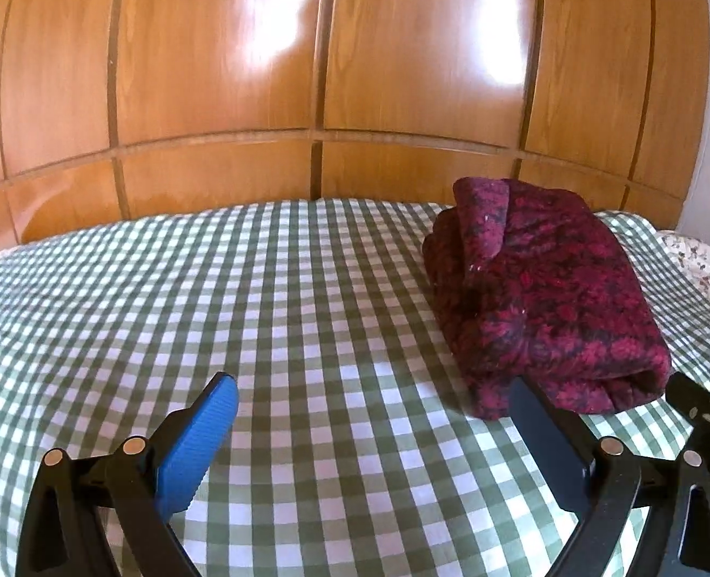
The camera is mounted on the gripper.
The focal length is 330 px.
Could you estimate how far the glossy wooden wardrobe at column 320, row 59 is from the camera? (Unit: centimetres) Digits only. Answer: 41
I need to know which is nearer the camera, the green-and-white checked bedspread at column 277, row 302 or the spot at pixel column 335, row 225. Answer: green-and-white checked bedspread at column 277, row 302
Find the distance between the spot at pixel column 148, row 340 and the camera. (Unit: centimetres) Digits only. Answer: 27
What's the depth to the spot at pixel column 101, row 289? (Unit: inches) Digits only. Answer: 13
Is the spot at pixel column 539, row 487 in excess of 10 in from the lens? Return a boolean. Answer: False
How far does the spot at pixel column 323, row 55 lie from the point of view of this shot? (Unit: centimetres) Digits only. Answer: 41
